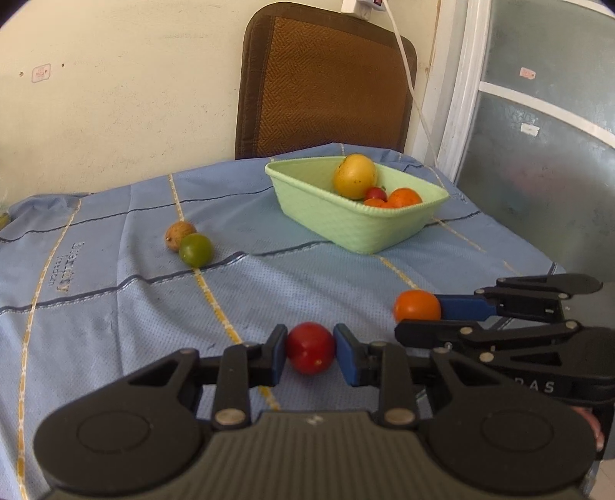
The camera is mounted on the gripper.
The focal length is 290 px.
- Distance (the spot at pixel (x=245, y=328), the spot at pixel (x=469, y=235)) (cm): 31.3
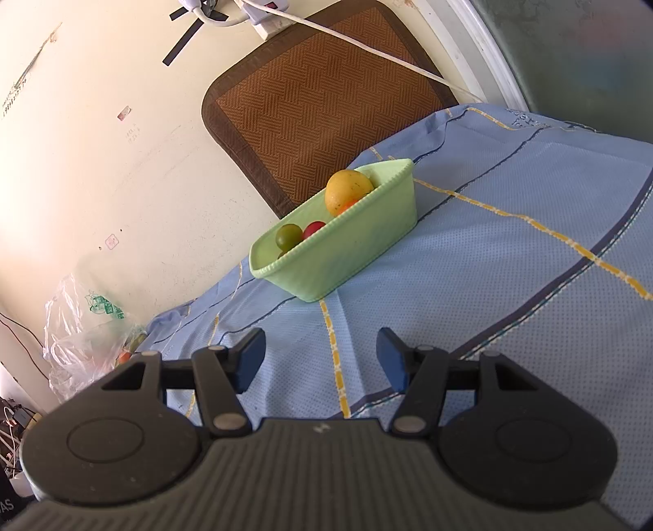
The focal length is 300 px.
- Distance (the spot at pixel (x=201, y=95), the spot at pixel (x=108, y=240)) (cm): 34.5
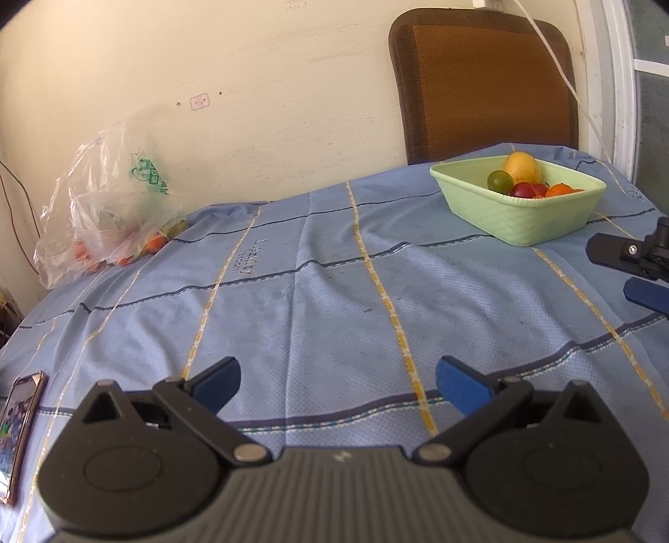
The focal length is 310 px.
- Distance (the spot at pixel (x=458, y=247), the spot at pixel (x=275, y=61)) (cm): 39.3
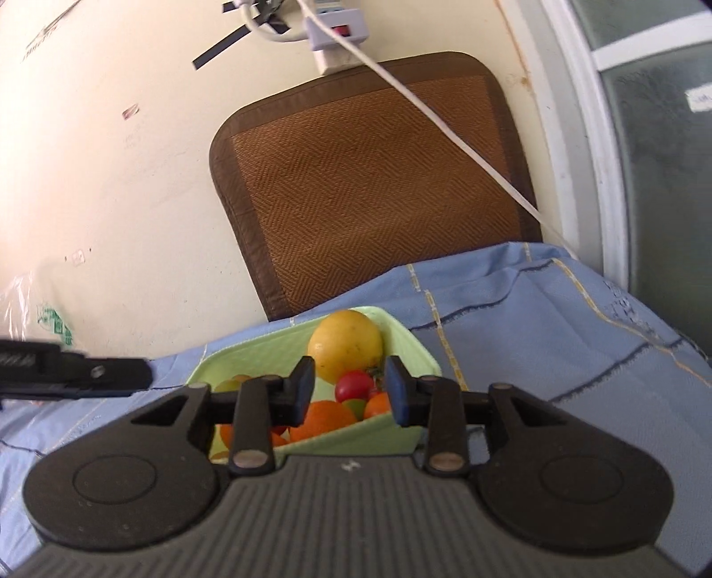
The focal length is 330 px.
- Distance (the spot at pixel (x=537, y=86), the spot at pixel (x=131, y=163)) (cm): 57.1
